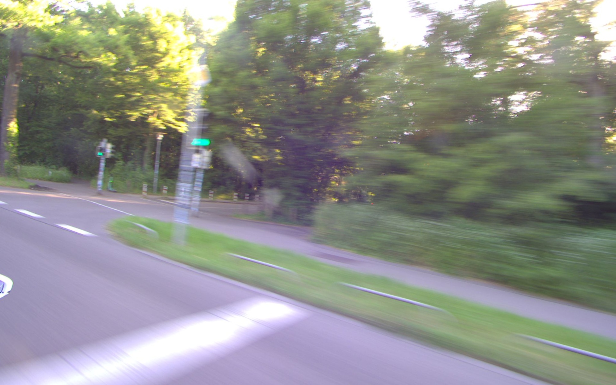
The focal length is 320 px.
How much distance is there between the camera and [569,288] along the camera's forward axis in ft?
21.8

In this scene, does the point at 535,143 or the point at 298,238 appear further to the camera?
the point at 298,238

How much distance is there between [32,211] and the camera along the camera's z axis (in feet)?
32.9

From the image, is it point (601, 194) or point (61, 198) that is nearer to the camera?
point (601, 194)

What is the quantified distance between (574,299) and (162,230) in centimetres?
982

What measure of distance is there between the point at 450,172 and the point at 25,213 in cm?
1245

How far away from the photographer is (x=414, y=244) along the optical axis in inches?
347

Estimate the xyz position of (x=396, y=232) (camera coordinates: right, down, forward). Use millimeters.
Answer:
(2519, 870, 9139)

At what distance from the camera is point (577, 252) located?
23.2 feet

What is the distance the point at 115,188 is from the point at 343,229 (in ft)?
60.5

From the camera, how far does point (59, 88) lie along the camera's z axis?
35.7m

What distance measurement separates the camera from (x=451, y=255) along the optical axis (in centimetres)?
825

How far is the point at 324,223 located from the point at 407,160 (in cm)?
341

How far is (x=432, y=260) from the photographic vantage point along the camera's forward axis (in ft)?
27.4

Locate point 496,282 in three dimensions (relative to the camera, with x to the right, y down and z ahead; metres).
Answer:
(4.48, 1.89, 7.59)

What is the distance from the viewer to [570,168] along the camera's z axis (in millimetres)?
10141

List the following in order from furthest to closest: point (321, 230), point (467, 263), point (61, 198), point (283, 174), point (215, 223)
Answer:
point (283, 174), point (61, 198), point (215, 223), point (321, 230), point (467, 263)

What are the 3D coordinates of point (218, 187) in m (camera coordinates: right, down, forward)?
(-8.73, -1.26, 30.26)

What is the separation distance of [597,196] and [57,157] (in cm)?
5030

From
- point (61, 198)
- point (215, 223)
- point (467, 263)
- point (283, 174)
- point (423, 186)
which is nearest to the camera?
point (467, 263)

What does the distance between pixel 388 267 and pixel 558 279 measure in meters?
3.56

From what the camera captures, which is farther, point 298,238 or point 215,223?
point 215,223

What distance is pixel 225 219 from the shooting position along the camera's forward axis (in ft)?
49.4
